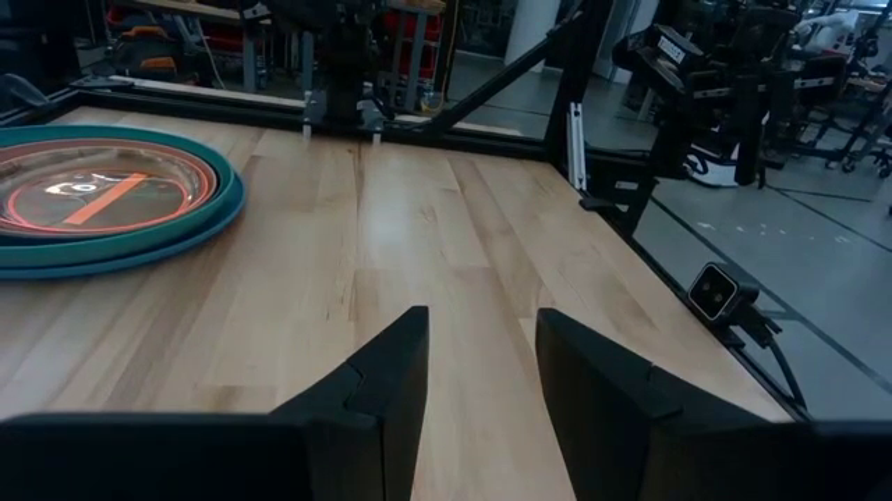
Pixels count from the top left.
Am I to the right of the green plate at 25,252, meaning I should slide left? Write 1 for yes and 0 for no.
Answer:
1
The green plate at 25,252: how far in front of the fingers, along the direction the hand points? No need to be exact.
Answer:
Approximately 0.18 m.
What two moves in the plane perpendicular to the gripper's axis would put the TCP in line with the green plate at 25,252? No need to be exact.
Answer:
Left 0.29 m, down 0.04 m.
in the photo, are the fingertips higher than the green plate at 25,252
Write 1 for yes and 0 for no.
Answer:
0.
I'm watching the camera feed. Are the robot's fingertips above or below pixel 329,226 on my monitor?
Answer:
Below.
